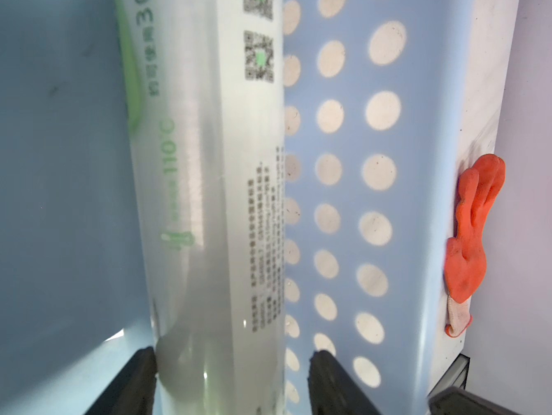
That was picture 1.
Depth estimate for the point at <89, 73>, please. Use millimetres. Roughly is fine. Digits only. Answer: 82
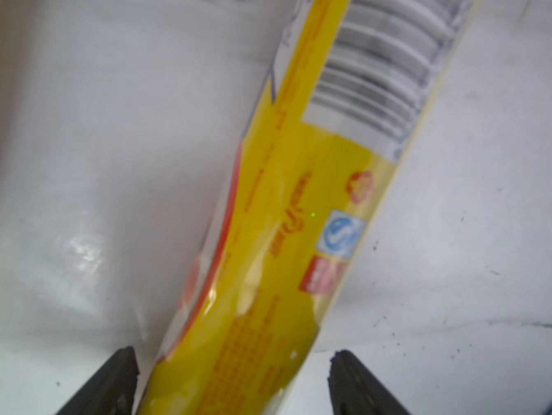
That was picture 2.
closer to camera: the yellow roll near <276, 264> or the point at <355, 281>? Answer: yellow roll near <276, 264>
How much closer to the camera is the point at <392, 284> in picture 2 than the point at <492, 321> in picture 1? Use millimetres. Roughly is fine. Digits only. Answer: 382
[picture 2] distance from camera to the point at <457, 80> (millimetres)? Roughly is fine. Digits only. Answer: 107
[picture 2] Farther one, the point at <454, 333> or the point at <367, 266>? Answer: point at <454, 333>
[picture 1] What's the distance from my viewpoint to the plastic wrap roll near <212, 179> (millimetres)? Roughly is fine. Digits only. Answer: 68
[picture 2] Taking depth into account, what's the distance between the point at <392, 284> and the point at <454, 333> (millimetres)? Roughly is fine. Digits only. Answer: 44
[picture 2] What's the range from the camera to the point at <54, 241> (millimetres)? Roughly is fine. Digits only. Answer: 80
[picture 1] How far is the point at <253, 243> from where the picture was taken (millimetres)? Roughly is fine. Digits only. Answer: 74
